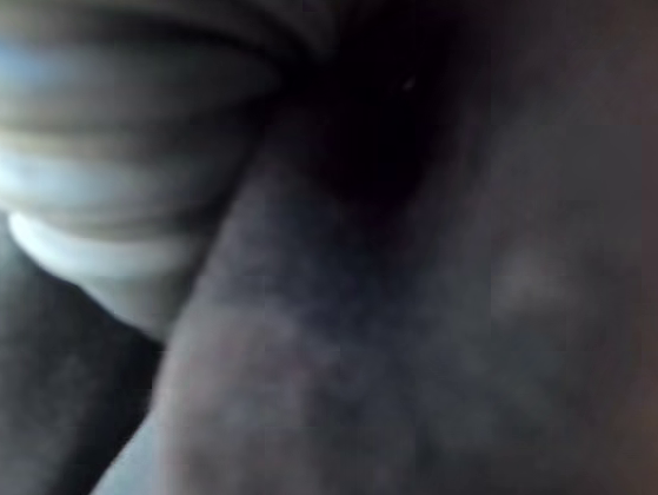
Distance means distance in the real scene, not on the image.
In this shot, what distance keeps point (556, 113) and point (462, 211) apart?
2.3cm

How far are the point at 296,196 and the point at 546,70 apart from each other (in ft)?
0.174

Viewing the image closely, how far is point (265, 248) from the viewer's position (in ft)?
0.209

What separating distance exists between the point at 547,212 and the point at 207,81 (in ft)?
0.211

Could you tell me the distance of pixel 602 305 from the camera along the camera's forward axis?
6.1cm

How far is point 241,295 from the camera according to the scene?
0.062m

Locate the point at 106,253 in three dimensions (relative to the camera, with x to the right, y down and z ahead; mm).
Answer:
(-45, 1, 74)

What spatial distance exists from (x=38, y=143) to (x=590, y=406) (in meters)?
0.101

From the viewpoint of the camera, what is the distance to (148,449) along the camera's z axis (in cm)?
6.0

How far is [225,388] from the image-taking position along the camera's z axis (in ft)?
0.223

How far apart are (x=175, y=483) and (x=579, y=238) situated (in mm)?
79

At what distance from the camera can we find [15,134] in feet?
0.205

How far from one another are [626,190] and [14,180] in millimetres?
103

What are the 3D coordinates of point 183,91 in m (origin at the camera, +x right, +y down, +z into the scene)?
(-0.025, -0.026, 0.065)

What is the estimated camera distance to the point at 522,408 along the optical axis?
0.194 feet

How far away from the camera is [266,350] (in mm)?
69

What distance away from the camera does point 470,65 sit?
0.071 metres

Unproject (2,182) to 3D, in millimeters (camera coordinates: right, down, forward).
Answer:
(-56, -11, 64)
